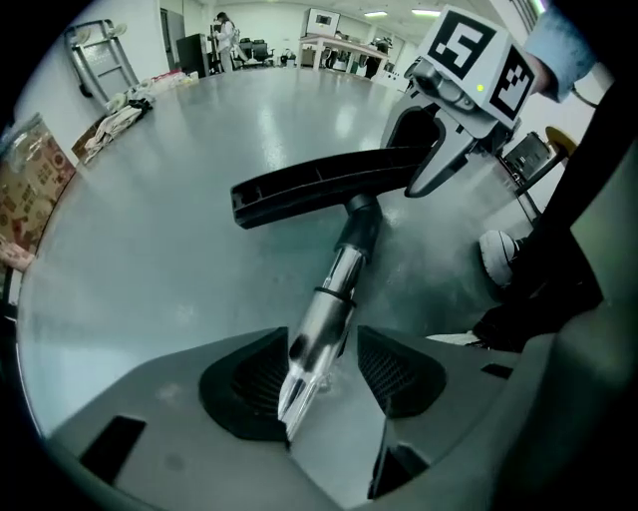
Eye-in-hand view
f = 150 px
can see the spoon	0
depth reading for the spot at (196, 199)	16.5 cm
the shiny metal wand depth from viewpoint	11.6 cm
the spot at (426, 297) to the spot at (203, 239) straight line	28.8 cm
